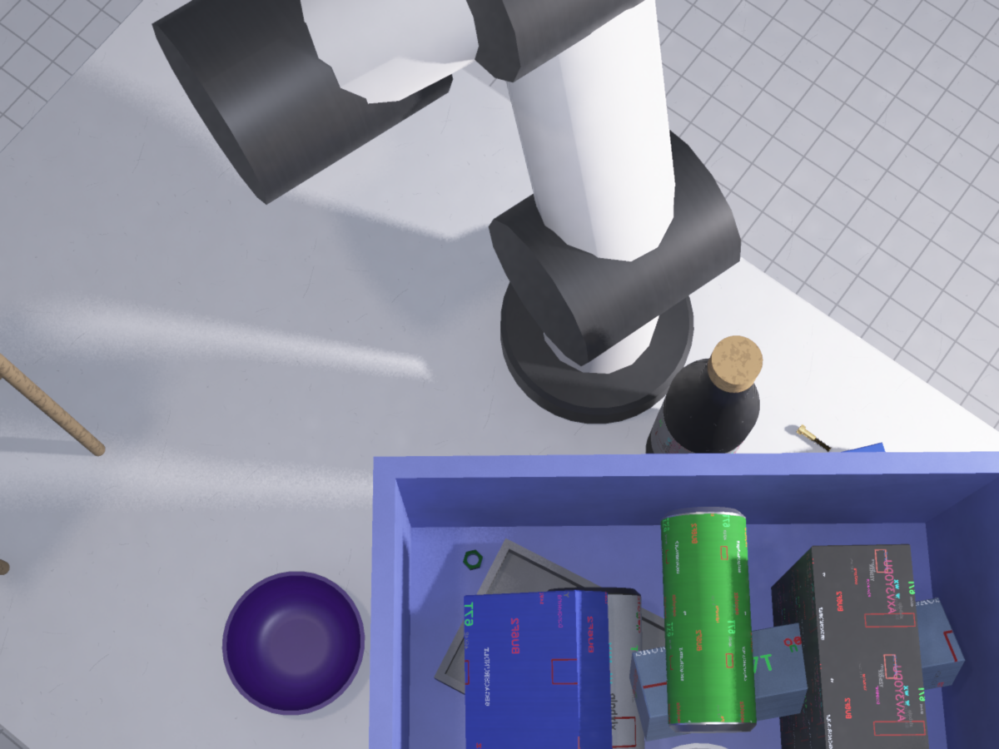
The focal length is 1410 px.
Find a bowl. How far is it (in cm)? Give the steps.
Position in the image: (293, 642)
Edges: (293, 571), (293, 715)
Apparent span = 715 - 571 = 144 px
Actual span ~ 9.8 cm
Depth = focal length * actual span / apparent span = 1410 * 9.8 / 144 = 96.0 cm
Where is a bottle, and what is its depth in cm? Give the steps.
Position in the image: (710, 402)
Edges: (670, 384), (756, 421)
Apparent span = sqrt((756 - 670)**2 + (421 - 384)**2) = 94 px
Actual span ~ 5.9 cm
Depth = focal length * actual span / apparent span = 1410 * 5.9 / 94 = 88.5 cm
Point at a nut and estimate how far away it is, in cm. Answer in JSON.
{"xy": [468, 555], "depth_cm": 100.8}
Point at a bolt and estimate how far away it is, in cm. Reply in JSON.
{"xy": [812, 437], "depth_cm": 103.7}
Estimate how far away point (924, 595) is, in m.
1.008
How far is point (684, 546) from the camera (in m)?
0.862
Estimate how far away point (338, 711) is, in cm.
98.7
